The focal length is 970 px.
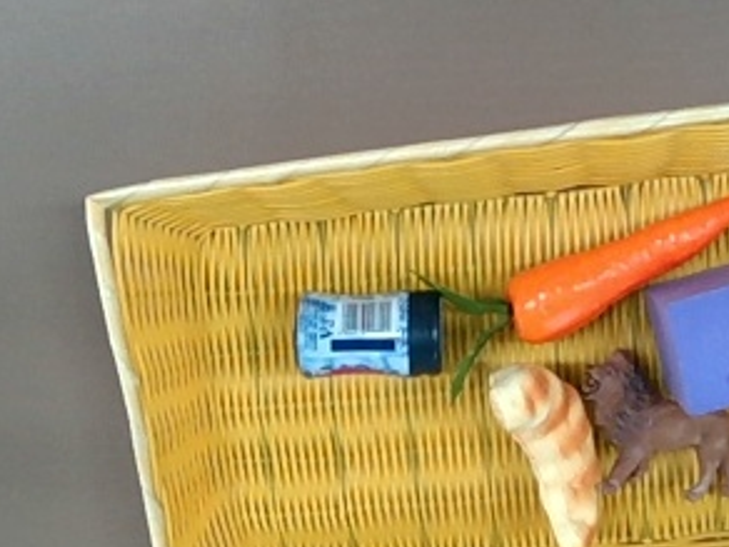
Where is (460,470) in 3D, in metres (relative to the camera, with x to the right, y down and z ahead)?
(0.058, 0.118, 0.572)

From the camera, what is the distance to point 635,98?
0.525 metres

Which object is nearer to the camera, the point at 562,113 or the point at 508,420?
the point at 508,420

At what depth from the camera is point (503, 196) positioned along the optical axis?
1.767 ft

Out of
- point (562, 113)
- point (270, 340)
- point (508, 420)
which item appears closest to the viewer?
point (508, 420)

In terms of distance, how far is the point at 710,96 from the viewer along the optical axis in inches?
20.43

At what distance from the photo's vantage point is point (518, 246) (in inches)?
21.38

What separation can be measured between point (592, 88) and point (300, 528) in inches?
12.36

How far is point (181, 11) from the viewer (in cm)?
54.8

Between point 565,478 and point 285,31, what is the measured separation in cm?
29.0

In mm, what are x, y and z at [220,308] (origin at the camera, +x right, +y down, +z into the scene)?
(-83, 21, 572)

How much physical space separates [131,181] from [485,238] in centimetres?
20.7

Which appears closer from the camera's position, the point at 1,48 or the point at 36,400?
the point at 1,48

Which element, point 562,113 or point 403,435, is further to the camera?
point 403,435

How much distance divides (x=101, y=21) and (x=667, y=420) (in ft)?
1.264

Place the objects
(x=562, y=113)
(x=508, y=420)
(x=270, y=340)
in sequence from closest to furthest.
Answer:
1. (x=508, y=420)
2. (x=562, y=113)
3. (x=270, y=340)

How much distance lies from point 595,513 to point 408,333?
145 millimetres

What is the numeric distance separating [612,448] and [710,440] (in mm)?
55

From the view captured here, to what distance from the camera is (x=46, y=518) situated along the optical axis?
24.21 inches

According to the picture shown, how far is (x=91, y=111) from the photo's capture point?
56.5 centimetres

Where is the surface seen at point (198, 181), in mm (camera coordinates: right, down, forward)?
(-83, -46, 497)

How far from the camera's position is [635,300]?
541mm

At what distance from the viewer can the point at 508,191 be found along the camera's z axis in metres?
0.530
